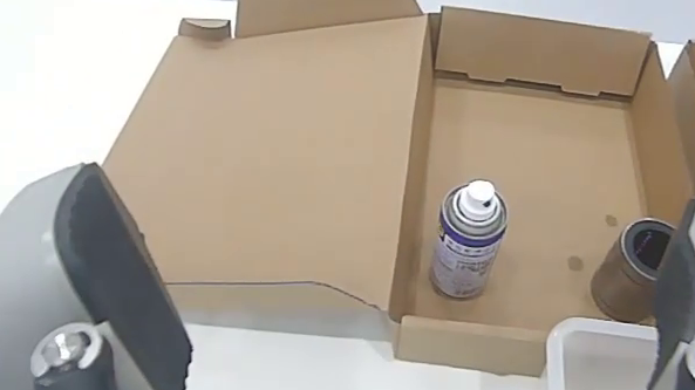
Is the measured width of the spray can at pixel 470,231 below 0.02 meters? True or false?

False

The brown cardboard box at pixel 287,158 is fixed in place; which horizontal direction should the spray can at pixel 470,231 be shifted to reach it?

left

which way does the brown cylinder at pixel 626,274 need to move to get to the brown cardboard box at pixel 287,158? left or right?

left

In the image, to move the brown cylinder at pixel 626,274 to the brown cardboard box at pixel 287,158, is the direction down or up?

up

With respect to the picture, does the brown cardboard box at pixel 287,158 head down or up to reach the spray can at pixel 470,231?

down

